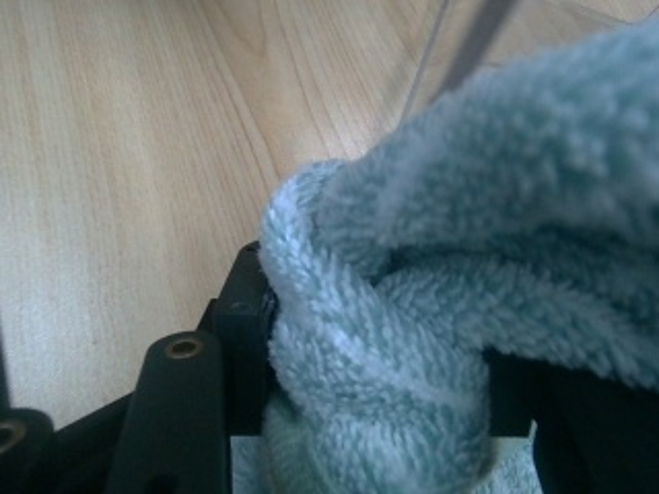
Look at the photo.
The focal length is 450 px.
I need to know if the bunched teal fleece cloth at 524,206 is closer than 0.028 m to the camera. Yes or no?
no
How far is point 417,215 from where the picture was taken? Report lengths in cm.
around 6.5 cm
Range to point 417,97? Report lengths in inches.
around 6.5 in
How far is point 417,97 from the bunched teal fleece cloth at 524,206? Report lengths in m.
around 0.120 m
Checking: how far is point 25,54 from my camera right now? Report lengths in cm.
around 15.2 cm
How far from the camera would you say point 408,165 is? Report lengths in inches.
around 2.5 in
